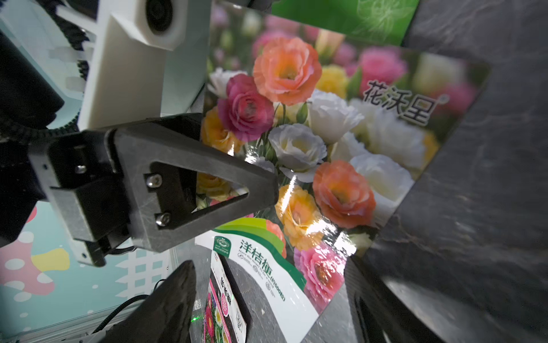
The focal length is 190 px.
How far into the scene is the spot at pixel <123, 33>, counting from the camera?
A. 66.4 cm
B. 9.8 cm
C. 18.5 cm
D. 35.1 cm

B

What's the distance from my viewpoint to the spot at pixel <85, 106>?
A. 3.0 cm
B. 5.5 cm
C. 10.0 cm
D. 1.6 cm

C

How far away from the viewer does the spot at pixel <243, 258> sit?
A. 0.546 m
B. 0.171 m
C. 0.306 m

B

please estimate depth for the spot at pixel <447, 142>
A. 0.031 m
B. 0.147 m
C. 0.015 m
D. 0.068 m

D

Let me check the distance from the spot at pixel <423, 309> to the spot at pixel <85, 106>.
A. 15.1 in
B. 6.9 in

B

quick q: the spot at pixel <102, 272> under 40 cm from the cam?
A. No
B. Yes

A

